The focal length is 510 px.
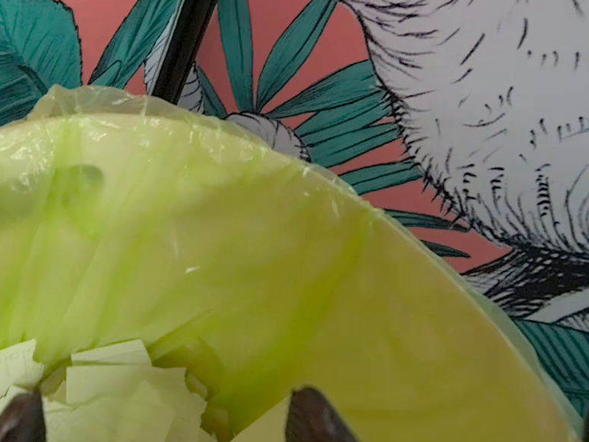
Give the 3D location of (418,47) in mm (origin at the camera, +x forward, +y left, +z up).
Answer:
(540, -120, 165)

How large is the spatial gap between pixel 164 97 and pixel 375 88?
26.6 centimetres

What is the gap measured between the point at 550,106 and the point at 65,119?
0.46 metres

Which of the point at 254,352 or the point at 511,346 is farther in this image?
the point at 254,352

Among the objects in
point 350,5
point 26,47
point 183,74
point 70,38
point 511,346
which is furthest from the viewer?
point 183,74

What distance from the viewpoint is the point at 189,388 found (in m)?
0.34

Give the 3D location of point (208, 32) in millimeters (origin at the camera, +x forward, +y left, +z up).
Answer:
(614, 107, 222)

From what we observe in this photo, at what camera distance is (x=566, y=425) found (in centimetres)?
22.6

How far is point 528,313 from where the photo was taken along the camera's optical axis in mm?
631

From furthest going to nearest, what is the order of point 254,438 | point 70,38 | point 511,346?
point 70,38
point 254,438
point 511,346

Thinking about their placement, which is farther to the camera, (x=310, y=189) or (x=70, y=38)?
(x=70, y=38)

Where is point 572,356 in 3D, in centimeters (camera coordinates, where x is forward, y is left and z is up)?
(63.5, -26.4, -11.7)

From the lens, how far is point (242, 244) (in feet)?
0.90

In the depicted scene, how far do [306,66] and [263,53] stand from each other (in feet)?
0.18

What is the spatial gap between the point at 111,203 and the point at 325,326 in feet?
0.42

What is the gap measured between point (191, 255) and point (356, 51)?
0.36 m

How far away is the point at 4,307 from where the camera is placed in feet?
0.80

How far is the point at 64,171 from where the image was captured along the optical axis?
21.2 cm

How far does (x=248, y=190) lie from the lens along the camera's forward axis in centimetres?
25.6

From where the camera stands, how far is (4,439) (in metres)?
0.08

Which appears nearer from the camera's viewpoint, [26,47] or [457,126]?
[26,47]

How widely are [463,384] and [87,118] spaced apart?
0.620ft

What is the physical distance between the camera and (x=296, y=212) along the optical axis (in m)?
0.27
